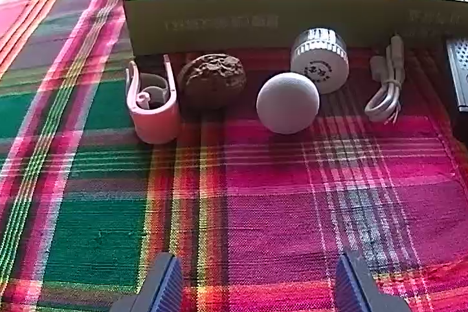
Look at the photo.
Suppose a robot drags the pink clip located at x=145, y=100 a little to the left. Relative to the image, is that toward the centre or away from the centre?
A) away from the centre
B) toward the centre
Answer:
A) away from the centre
Does the pink clip fall inside the left half of the frame?
A) no
B) yes
Answer:
B) yes
